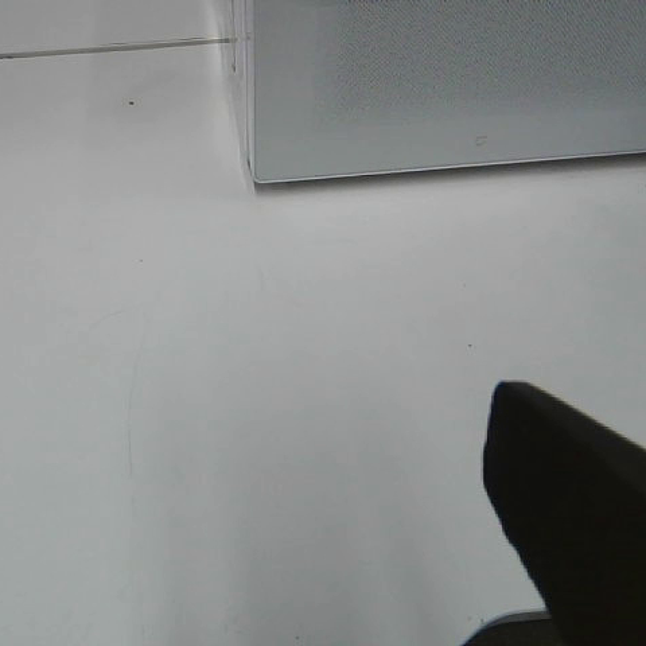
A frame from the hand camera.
Estimate the sideways and vertical offset of the microwave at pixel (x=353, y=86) from the gripper's line of sight.
0.09 m right, then 0.04 m up

Along the approach axis, how far is the microwave ahead of the jaws?
0.38 m

